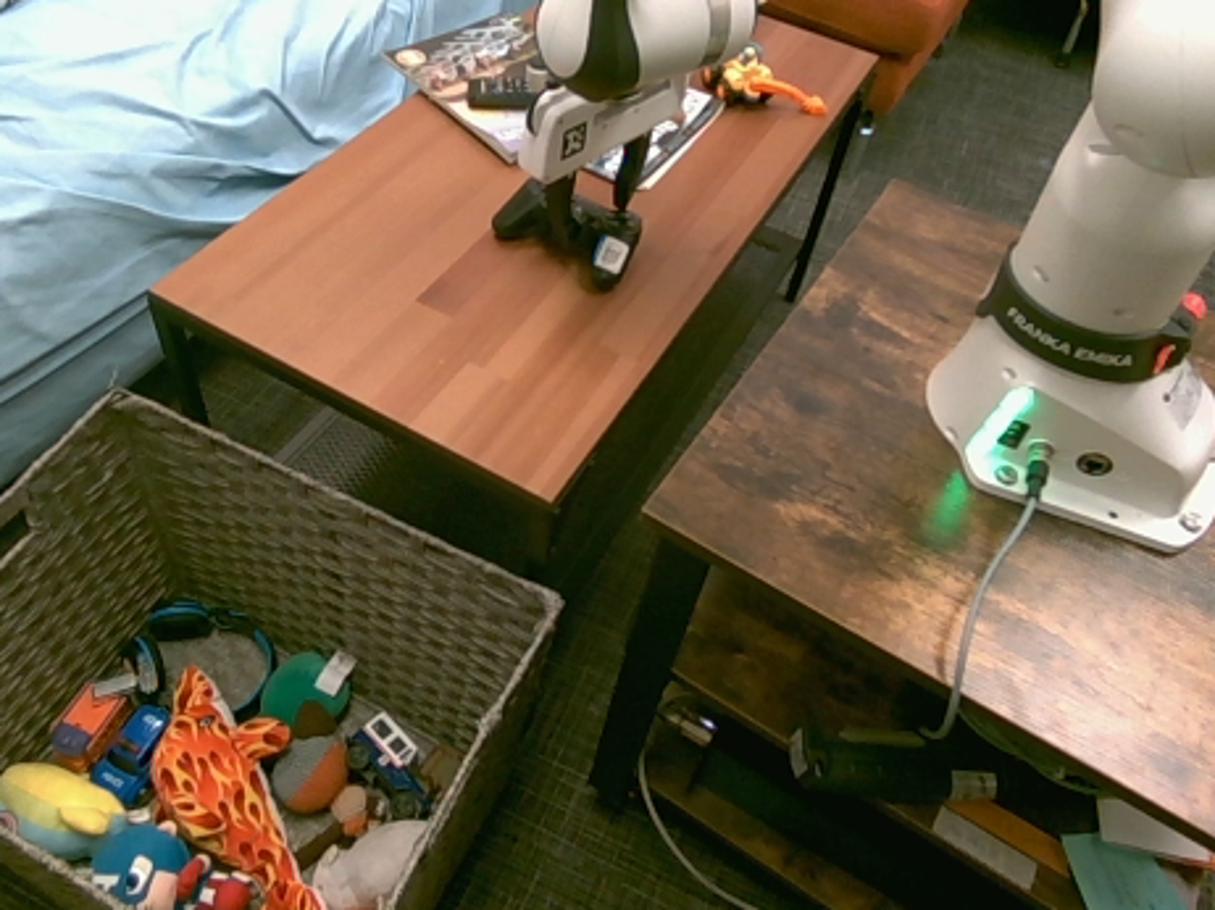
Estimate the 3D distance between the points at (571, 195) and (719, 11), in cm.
25.6
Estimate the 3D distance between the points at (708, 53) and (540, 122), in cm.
16.9
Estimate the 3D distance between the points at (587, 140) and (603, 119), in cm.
2.5
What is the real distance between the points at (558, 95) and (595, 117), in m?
0.050
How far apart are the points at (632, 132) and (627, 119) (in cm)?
2.1
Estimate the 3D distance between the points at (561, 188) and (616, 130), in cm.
7.4
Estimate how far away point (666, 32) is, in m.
0.751
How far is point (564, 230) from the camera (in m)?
1.021
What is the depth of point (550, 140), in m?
0.902
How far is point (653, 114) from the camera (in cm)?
99.5
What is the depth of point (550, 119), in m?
0.890
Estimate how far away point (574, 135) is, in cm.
92.6
